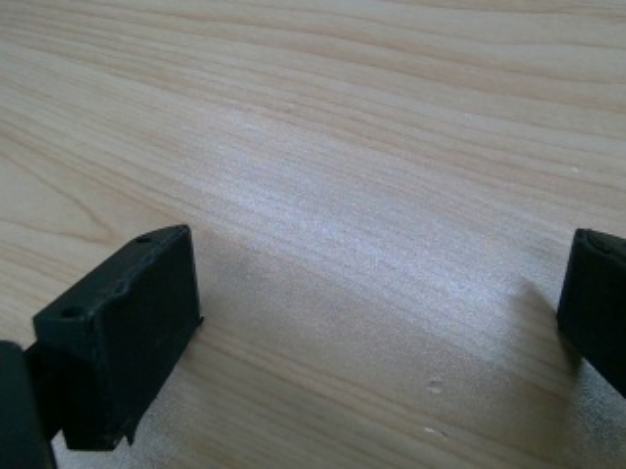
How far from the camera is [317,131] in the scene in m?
0.123

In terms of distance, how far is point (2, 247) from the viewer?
112mm

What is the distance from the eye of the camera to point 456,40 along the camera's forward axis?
0.137 meters

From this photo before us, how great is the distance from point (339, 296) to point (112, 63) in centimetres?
10.7

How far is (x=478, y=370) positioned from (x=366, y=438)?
2.8cm

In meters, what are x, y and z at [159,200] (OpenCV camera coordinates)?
(-0.041, -0.009, 0.116)

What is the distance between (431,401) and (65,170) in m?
0.113

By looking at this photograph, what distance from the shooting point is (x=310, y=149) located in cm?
12.1

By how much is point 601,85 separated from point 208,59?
124 mm

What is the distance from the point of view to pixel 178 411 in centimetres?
9.2

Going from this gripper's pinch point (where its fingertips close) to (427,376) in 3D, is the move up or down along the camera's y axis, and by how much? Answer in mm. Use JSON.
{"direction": "down", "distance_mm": 23}

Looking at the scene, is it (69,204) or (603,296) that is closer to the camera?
(603,296)

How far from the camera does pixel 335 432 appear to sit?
0.288ft

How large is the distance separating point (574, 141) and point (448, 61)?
4.6 cm

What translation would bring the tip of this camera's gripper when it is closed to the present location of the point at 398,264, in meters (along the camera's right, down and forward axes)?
(0.005, -0.001, -0.008)

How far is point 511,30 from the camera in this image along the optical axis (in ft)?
0.454

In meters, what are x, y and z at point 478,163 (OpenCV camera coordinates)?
(0.046, -0.020, 0.115)

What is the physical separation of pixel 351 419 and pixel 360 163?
0.215 ft

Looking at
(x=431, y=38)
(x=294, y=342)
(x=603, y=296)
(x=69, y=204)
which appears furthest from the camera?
(x=431, y=38)

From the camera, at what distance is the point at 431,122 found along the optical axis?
0.123 meters

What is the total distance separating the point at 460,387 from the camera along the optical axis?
0.295ft

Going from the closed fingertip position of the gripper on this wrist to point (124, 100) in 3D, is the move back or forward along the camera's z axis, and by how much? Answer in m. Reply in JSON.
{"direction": "forward", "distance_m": 0.021}

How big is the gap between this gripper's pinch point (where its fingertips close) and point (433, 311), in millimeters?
20

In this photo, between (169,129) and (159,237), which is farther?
(169,129)

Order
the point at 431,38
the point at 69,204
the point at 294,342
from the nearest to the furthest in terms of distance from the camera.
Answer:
1. the point at 294,342
2. the point at 69,204
3. the point at 431,38

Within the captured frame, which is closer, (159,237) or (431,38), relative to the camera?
(159,237)

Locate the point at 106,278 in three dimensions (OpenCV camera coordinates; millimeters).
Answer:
(-33, 7, 69)
